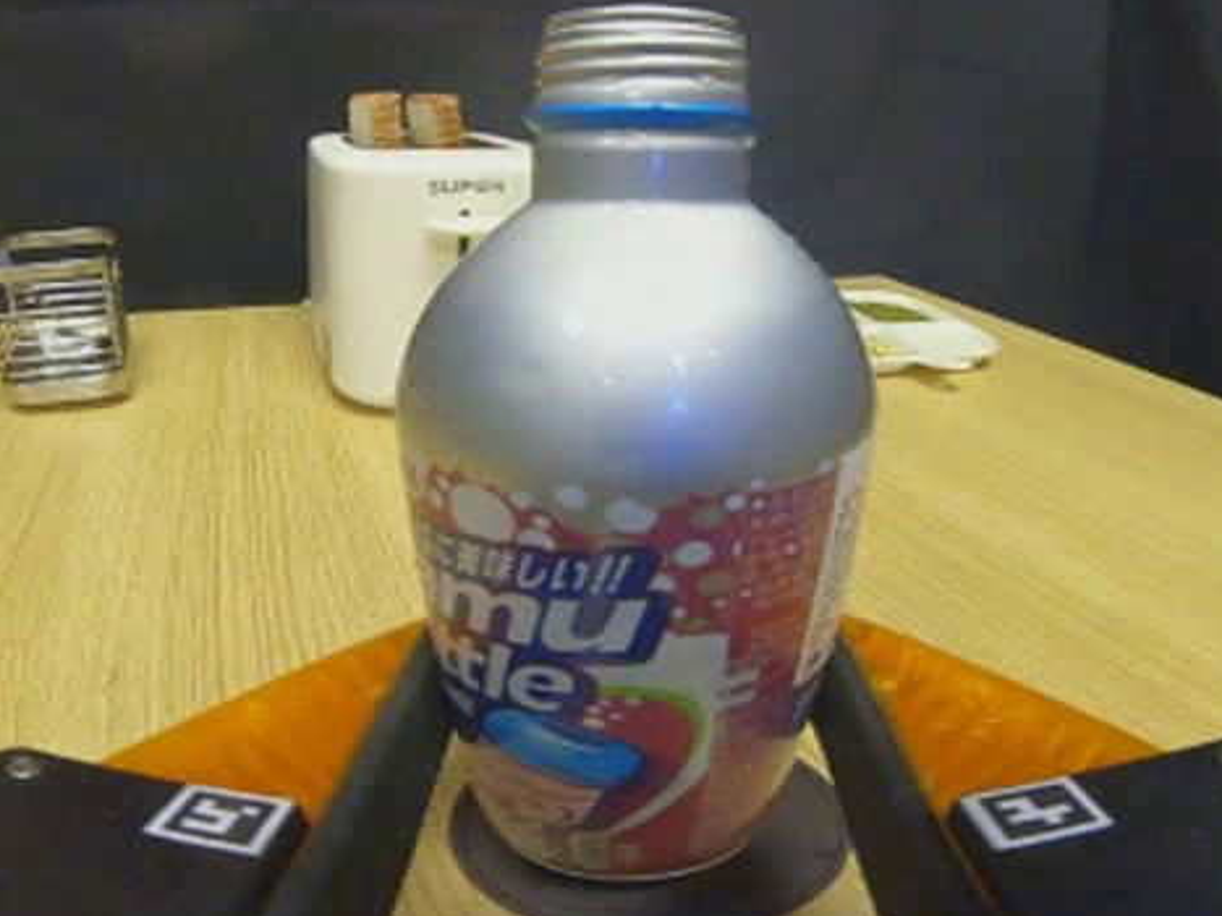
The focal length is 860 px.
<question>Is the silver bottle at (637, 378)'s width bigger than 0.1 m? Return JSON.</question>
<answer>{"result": false}</answer>
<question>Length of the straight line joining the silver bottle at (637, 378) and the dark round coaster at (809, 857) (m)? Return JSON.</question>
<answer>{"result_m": 0.140}</answer>
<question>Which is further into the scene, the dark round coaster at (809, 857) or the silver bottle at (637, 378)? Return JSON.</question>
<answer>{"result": "dark round coaster"}</answer>
